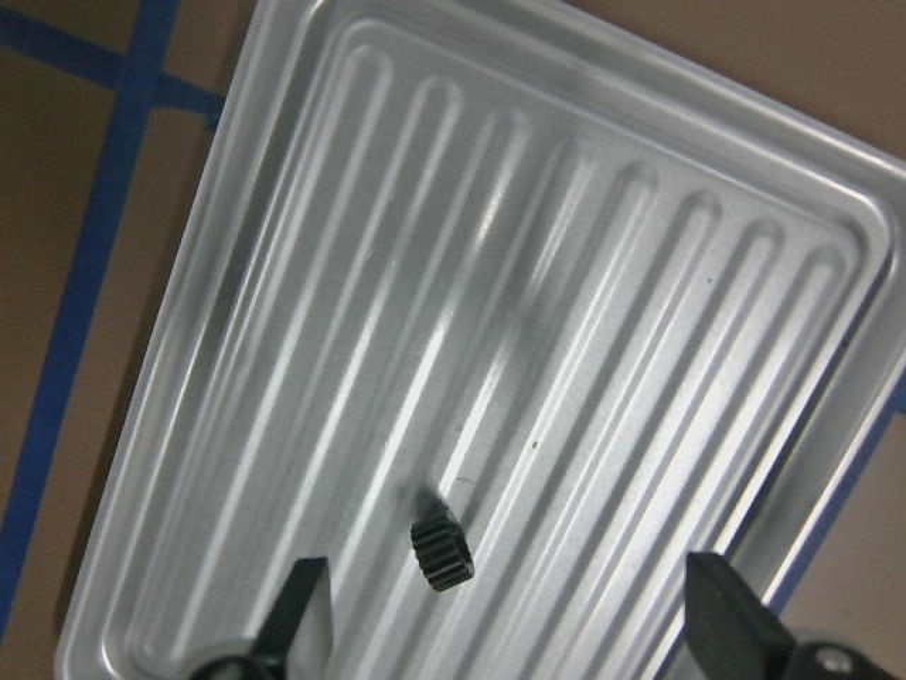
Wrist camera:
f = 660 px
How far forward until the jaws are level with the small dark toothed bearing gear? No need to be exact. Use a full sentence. The remaining forward travel before the fingers are even with the small dark toothed bearing gear is 3 cm.
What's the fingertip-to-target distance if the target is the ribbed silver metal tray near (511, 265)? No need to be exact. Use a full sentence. From the end effector fingertips to the ribbed silver metal tray it is 8 cm.
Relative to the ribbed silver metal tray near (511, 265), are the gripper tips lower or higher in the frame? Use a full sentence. The gripper tips are lower in the frame.
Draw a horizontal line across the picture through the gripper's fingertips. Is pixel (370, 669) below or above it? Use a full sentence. In the picture, pixel (370, 669) is below the gripper's fingertips.
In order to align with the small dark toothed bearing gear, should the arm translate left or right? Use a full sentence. To reach the small dark toothed bearing gear, the hand has to go left.
